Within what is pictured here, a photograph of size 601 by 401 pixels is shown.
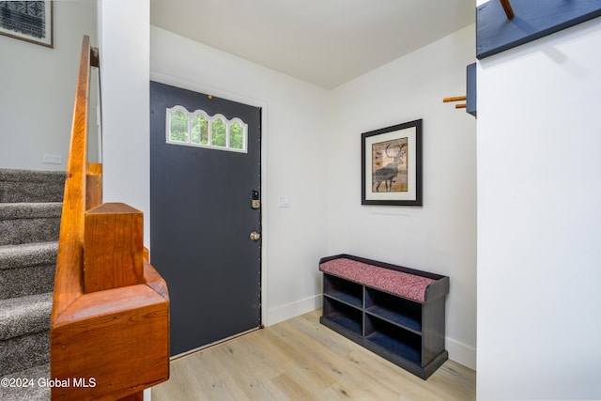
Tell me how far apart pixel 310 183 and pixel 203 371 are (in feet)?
6.19

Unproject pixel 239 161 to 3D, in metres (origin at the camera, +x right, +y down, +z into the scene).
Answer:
(-0.54, -0.34, 2.35)

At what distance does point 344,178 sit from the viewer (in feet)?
9.43

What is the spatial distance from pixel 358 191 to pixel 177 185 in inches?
66.0

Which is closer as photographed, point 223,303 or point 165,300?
point 165,300

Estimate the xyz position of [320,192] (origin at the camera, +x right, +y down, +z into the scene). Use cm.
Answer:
(23, -9, 298)

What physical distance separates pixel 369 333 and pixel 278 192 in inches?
58.3

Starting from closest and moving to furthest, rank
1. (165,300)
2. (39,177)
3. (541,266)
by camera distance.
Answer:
(165,300) → (541,266) → (39,177)

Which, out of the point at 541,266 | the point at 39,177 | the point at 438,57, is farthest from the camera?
the point at 438,57

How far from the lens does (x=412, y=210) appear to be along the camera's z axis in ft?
7.40

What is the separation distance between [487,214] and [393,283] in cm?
127

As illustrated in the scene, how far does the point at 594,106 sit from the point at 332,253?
2493 millimetres

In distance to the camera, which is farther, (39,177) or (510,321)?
(39,177)

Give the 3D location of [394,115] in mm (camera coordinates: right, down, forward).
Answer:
(852, -772, 2400)

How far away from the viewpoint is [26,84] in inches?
90.1

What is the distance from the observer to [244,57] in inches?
93.2

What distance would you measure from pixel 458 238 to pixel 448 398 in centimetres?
103

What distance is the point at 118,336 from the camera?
32 cm

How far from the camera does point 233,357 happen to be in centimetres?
202

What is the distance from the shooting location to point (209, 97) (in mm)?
2188

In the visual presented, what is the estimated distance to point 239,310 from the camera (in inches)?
92.0

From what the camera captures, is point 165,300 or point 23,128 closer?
point 165,300

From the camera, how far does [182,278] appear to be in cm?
203
